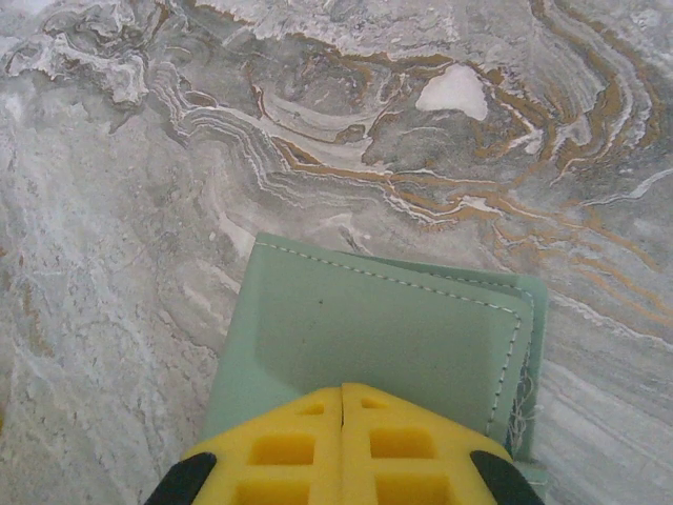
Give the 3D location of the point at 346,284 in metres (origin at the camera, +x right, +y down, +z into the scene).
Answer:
(0.002, 0.007, 0.097)

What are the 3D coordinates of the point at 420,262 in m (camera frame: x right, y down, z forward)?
(0.023, 0.003, 0.116)

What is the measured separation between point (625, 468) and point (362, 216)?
0.291 ft

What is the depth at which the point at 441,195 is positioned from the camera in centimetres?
12.0

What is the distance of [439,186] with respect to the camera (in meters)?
0.121

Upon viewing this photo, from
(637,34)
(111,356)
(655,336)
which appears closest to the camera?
(655,336)

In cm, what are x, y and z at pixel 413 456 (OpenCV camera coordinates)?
(1.3, 3.6, 7.3)

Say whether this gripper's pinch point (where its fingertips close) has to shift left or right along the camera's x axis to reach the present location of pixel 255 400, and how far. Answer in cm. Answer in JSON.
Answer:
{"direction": "left", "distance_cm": 2.1}

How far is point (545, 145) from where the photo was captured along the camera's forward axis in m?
0.115

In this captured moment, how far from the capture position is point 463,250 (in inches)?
4.47

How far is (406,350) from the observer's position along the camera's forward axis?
0.090m

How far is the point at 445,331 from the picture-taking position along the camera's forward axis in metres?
0.088

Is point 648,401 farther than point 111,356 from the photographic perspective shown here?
No

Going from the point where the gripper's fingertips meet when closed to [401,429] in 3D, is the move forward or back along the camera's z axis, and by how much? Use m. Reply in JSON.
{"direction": "back", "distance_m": 0.022}

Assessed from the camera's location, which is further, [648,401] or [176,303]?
[176,303]

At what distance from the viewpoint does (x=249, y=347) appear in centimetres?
10.3

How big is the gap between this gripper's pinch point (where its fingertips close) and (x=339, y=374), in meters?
0.008

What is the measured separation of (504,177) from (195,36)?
0.138 metres

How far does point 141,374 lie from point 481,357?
0.354 ft

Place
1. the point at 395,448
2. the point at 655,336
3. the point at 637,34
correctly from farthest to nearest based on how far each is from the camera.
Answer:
the point at 637,34
the point at 655,336
the point at 395,448

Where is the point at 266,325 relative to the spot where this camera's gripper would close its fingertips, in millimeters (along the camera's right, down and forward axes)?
(-19, -17, 9)

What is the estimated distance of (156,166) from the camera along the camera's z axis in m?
0.157

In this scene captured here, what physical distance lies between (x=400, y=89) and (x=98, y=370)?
139mm

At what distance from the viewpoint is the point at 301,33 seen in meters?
0.155

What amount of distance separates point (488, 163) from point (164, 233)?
0.111m

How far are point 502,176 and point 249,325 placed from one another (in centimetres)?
8.1

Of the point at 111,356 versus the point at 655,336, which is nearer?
the point at 655,336
